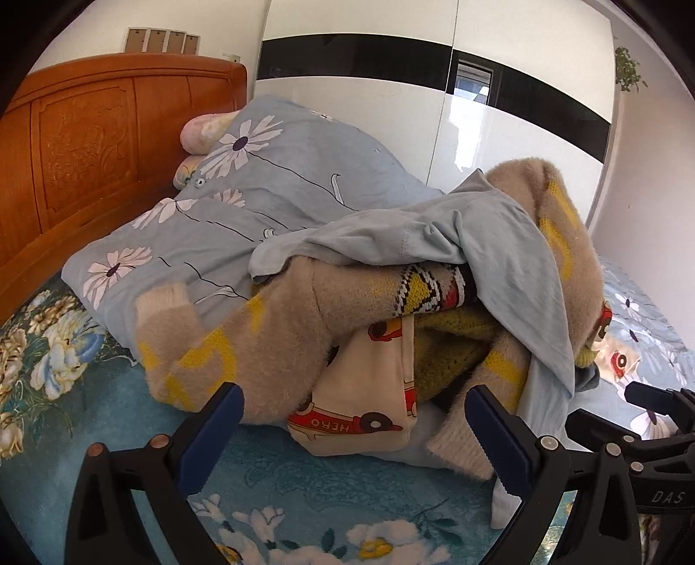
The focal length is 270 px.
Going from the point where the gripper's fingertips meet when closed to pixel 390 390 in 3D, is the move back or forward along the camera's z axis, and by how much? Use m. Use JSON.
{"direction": "forward", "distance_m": 0.070}

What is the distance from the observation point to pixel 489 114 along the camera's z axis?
882 millimetres

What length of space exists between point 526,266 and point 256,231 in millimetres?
432

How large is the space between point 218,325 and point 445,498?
0.897ft

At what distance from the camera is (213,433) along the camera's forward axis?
0.075 meters

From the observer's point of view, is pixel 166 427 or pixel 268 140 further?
pixel 268 140

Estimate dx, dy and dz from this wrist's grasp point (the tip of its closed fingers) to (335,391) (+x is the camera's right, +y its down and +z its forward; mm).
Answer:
(-13, 39, 83)

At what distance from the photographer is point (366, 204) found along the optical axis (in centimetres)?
62.0

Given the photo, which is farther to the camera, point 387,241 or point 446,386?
point 446,386

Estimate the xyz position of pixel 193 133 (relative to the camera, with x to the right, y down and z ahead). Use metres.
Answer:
(-0.479, -0.516, 0.581)

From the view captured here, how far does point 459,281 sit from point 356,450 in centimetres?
16.9

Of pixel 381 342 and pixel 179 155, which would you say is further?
pixel 179 155

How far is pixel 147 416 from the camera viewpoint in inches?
8.62

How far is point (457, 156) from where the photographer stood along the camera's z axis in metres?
1.054

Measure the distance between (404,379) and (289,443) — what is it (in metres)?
0.136

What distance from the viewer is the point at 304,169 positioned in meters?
0.558

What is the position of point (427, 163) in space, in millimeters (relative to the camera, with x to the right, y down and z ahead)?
(369, -671, 1119)

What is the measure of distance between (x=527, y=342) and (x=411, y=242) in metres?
0.128

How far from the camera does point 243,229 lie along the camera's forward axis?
0.443 metres

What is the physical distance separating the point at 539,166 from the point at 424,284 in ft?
0.696

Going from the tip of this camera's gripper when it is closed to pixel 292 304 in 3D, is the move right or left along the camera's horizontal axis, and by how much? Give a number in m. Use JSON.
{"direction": "left", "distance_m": 0.046}

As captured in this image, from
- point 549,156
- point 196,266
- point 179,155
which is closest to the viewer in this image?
point 196,266

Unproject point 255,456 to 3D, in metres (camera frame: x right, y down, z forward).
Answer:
(-0.094, 0.150, 0.220)

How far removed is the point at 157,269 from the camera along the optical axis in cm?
30.7

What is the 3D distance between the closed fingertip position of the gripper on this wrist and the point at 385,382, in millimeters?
82

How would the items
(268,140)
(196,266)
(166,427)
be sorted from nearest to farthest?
1. (166,427)
2. (196,266)
3. (268,140)

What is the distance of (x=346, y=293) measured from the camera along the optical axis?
19.8cm
